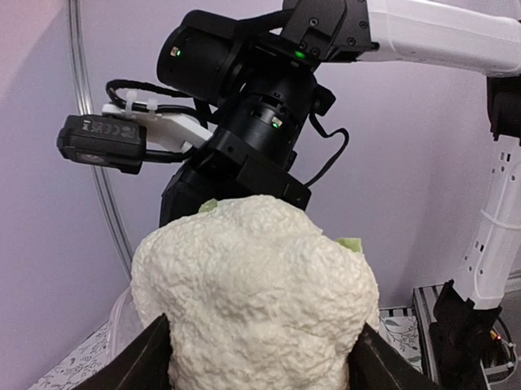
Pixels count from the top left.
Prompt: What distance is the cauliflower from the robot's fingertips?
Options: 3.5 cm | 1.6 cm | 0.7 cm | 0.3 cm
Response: 3.5 cm

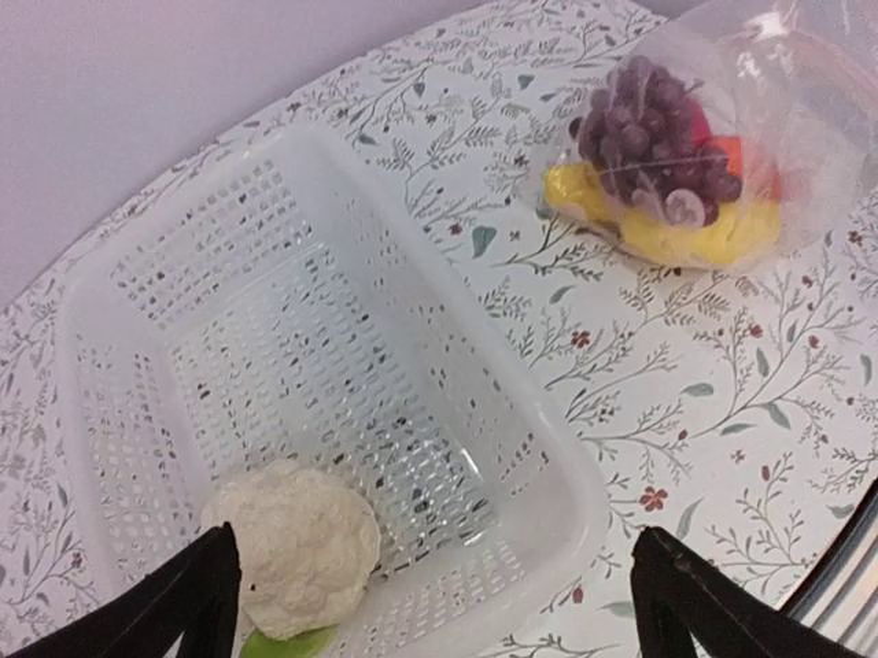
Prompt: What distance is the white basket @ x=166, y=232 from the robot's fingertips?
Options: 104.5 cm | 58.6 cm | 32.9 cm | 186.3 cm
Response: 32.9 cm

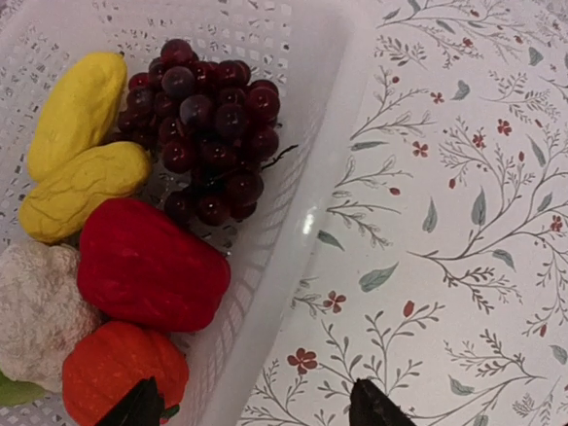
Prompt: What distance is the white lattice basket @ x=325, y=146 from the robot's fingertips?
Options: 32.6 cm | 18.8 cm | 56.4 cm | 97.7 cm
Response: 18.8 cm

